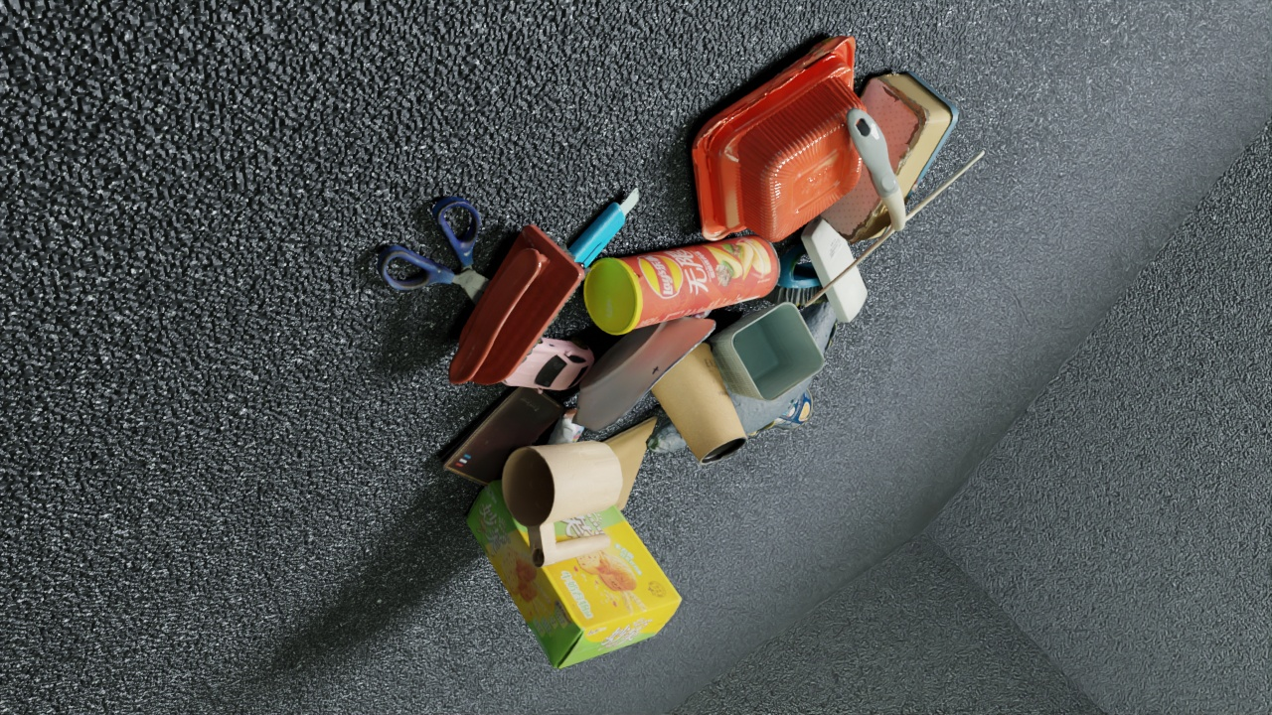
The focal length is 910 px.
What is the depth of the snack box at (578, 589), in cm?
102.1
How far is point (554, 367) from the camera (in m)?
0.866
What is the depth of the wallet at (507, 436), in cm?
94.3
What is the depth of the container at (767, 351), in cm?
106.6
